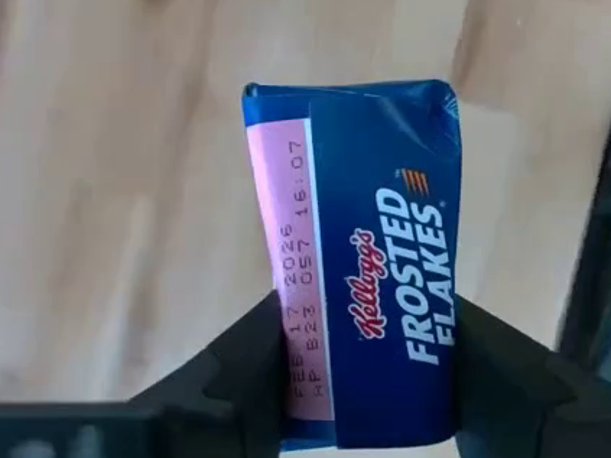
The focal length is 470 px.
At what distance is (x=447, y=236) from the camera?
0.277 ft

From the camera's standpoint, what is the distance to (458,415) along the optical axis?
86 mm

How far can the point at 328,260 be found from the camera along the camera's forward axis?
3.27 inches

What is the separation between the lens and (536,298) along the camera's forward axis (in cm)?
24.2

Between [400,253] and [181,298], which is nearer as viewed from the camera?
[400,253]

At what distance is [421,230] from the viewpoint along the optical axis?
8.4 centimetres

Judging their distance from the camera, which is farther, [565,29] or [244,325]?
[565,29]

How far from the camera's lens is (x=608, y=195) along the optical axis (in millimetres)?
241

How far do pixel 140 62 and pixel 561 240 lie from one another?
231 mm

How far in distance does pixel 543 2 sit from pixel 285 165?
0.735ft

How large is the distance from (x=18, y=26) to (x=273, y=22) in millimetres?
120

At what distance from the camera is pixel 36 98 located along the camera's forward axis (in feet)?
0.746

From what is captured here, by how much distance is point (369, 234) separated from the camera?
83mm

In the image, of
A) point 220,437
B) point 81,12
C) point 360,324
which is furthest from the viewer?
point 81,12

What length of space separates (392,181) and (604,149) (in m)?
0.215

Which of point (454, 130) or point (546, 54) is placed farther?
point (546, 54)

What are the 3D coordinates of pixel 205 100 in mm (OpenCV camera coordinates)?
(-48, -63, 231)

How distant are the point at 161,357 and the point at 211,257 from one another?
0.184 ft

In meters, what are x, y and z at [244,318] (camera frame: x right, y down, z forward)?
(-0.011, 0.017, 0.088)

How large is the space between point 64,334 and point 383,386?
0.662 feet

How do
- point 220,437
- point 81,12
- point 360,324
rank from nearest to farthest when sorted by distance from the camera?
1. point 220,437
2. point 360,324
3. point 81,12

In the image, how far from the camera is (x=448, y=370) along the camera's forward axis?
8.4 centimetres

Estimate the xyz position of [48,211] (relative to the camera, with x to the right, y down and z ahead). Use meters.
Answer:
(-0.124, -0.008, 0.230)
